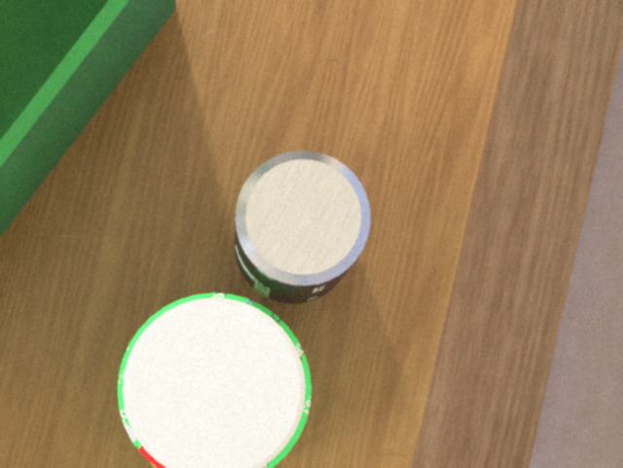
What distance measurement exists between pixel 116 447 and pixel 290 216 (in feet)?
0.583

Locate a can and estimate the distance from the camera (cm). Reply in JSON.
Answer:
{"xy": [300, 225], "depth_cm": 81.1}

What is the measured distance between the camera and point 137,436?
0.801 m

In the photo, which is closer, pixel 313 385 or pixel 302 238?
pixel 302 238

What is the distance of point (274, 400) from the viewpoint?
2.634 feet

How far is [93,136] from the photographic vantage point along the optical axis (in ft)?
3.101

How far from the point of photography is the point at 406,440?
3.079 ft

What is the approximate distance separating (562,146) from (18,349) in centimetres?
103.6

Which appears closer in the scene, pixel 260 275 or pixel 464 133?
pixel 260 275

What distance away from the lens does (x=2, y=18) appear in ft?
3.102

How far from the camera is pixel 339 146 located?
949mm

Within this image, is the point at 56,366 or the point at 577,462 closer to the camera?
the point at 56,366

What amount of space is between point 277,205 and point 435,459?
108.6 cm

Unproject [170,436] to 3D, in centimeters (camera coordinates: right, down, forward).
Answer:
(-5.4, 7.8, 80.0)

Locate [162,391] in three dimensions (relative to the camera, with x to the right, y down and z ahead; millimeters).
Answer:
(-57, 60, 802)

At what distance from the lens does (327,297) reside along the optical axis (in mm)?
943

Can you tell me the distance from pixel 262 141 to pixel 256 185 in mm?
139

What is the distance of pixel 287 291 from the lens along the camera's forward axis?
2.798 ft
